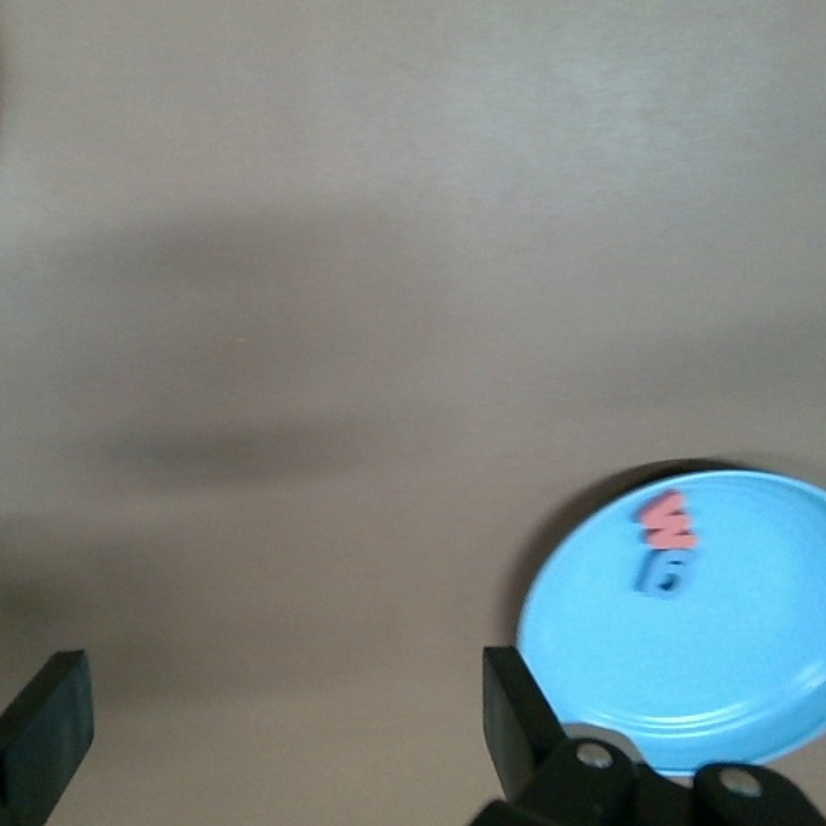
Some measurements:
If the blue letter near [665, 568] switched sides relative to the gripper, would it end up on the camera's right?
no

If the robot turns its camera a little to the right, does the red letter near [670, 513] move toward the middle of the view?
yes

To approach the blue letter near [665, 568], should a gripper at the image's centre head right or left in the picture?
right

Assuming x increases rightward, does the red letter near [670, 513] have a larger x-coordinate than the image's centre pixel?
yes

